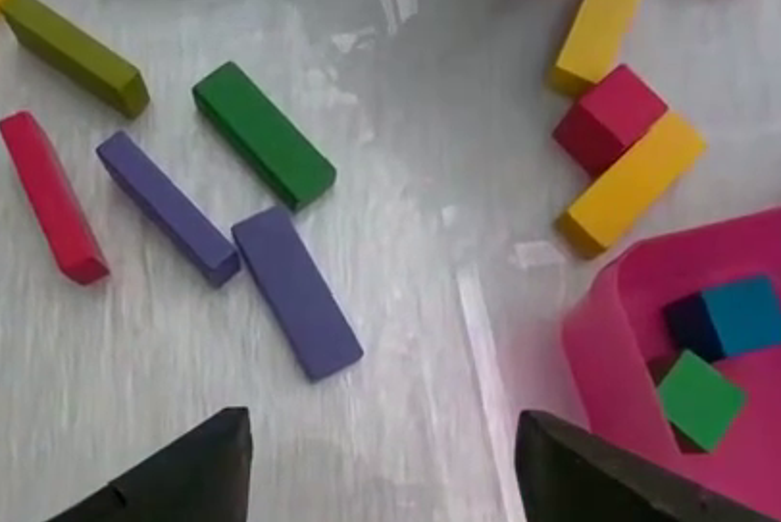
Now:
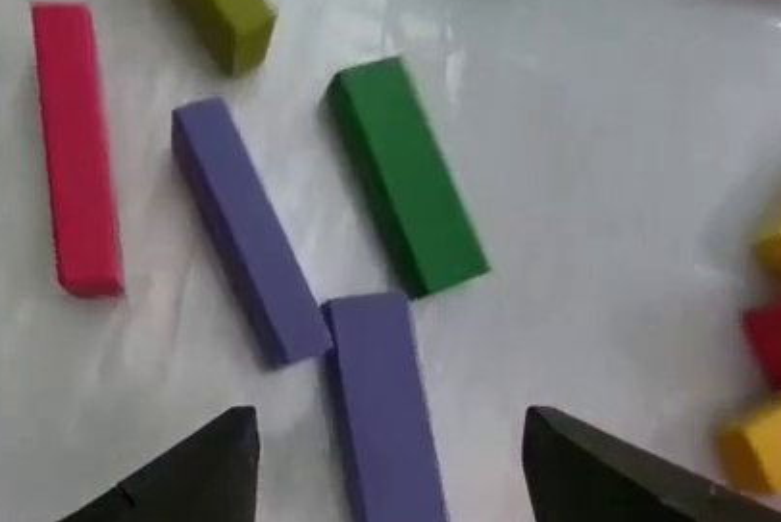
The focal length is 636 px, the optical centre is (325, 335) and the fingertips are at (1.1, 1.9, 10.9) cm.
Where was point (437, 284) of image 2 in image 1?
[309, 199]
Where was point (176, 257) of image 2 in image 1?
[135, 242]
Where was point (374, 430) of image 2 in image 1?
[288, 298]
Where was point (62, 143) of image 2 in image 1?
[39, 192]
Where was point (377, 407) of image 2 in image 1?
[286, 282]
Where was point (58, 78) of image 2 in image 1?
[25, 157]
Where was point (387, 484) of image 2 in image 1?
[307, 328]
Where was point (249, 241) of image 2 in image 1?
[170, 214]
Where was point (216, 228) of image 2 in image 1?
[151, 214]
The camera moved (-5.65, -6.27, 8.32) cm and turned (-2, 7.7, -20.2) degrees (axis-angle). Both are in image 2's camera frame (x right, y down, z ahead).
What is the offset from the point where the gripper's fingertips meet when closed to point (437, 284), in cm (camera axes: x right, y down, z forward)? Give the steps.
In image 1: (309, 199)
Lens distortion: small
Without the rotation = (309, 199) rotated by (2, -7.7, 20.2) degrees = (277, 163)
Disparity in x = 277 - 437 = -160 px
Pixels from centre = 277 - 325 = -48 px
Depth = (focal length · move right - pixels from centre · move ahead) / disparity = (636 · (-5.65) - (-48) · 8.32) / (-160) = (-3593.4 - (-399.36)) / (-160) = -3194.04 / (-160) = 20.0 cm
Right of the camera = (x - centre x) · depth / focal length = (437 - 325) · 20.0 / 636 = 3.5 cm
Down from the camera = (y - centre y) · depth / focal length = (284 - 335) · 20.0 / 636 = -1.6 cm
From the fingertips = (right, down, depth) - fingertips = (3.5, -1.6, 20.0) - (1.1, 1.9, 10.9) = (2.4, -3.5, 9.1) cm
If I closed now, would that point be between the fingertips? no
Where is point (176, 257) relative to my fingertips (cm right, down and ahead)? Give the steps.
In image 1: (135, 242)
Lens distortion: small
Without the rotation = (135, 242) rotated by (2, -7.7, 20.2) degrees = (89, 136)
Disparity in y = 136 - 257 = -121 px
Pixels from centre = 136 - 335 = -199 px
Depth = (focal length · move down - pixels from centre · move ahead) / disparity = (636 · (-6.27) - (-199) · 8.32) / (-121) = (-3987.72 - (-1655.68)) / (-121) = -2332.04 / (-121) = 19.3 cm
Right of the camera = (x - centre x) · depth / focal length = (176 - 325) · 19.3 / 636 = -4.5 cm
Down from the camera = (y - centre y) · depth / focal length = (257 - 335) · 19.3 / 636 = -2.4 cm
From the fingertips = (right, down, depth) - fingertips = (-4.5, -2.4, 19.3) - (1.1, 1.9, 10.9) = (-5.6, -4.3, 8.4) cm
If I closed now, would that point be between the fingertips? no
